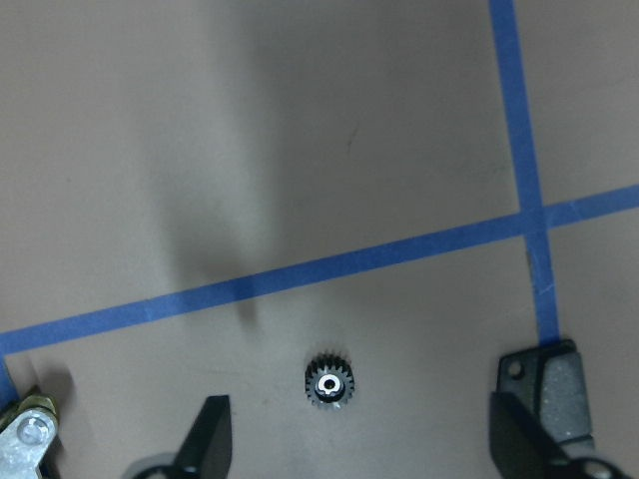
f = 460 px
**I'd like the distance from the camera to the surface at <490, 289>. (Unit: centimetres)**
The surface at <490, 289> sits about 20.5 cm away.

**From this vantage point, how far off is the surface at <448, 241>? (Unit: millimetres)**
200 mm.

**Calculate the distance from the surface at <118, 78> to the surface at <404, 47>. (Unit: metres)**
roughly 0.113 m

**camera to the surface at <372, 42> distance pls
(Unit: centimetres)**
Its depth is about 18.2 cm.

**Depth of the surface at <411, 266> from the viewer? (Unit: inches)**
Approximately 7.9 in.

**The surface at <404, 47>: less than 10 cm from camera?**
no

